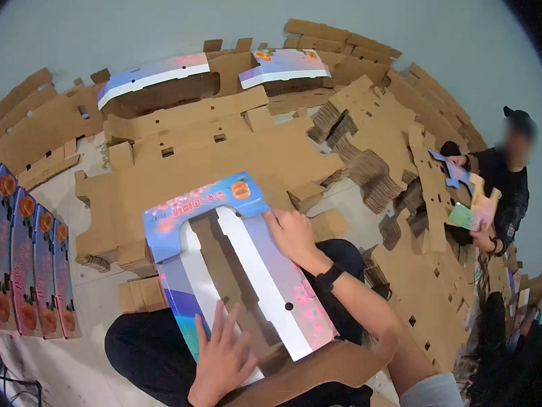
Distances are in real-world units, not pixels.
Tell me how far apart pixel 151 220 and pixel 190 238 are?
9.4cm

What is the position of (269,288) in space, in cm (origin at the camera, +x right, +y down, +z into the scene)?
(-0.1, 14.3, 33.2)

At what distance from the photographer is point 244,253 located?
0.361m

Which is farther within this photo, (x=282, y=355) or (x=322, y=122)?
(x=322, y=122)

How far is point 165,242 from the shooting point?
0.344m

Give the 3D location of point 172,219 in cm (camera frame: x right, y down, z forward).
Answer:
(-19.0, 3.1, 37.2)

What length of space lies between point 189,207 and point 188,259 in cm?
10.6

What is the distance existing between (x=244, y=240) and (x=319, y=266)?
0.473ft

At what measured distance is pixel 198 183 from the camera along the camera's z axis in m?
0.578

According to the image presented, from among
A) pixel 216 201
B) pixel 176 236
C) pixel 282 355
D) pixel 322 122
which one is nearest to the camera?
pixel 282 355

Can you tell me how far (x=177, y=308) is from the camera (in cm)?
30.0

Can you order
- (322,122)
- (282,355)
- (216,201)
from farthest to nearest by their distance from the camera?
(322,122)
(216,201)
(282,355)

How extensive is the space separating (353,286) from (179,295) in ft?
0.996

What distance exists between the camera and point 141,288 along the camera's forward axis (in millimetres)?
377

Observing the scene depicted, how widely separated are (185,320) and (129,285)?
20.0 cm

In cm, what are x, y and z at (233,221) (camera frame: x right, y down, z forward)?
(-7.1, 3.4, 39.2)

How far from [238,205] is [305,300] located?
0.219m

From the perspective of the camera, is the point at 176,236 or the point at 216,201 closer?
the point at 176,236

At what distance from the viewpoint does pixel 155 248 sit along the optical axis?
0.334 metres

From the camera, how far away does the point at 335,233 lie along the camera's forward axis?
20.76 inches

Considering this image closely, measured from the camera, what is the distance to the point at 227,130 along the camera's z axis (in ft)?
2.129

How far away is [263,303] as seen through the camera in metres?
0.315
